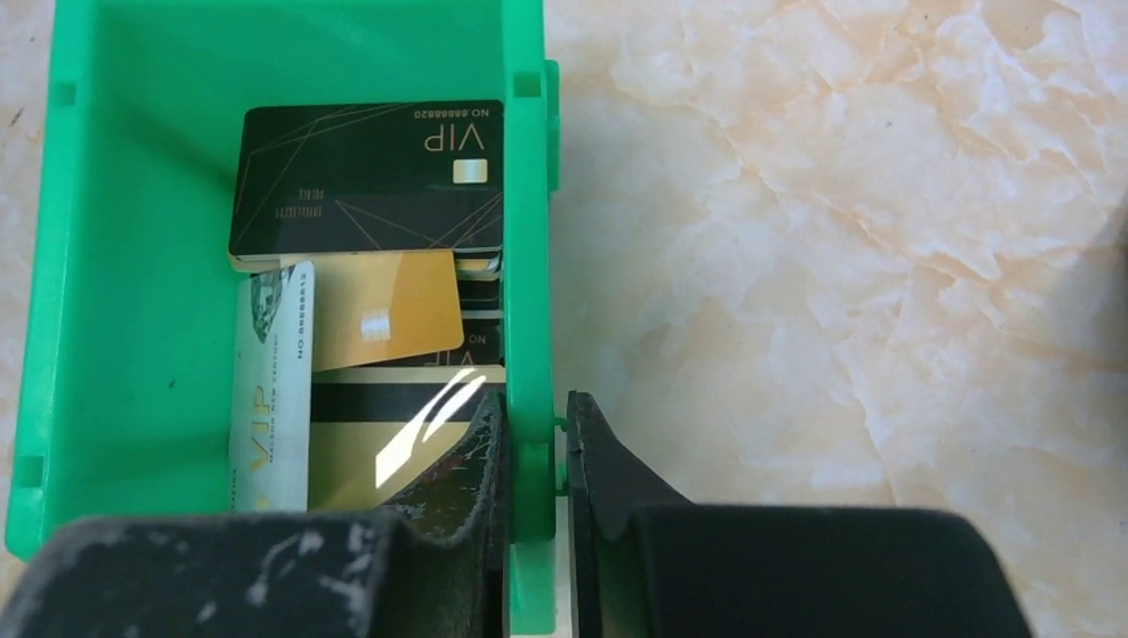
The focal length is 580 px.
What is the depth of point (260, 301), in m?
0.18
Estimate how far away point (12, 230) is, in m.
0.23
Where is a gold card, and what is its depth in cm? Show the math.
Location: (386, 311)
Edges: (315, 313), (457, 298)
Size in pixels = sqrt((457 - 315)**2 + (313 - 298)**2) = 143 px
Actual size ~ 4.4 cm
Depth = focal length * actual size / size in pixels = 580 * 4.4 / 143 = 17.8 cm
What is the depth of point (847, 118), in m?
0.21
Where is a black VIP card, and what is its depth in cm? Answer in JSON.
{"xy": [366, 176], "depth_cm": 18.0}
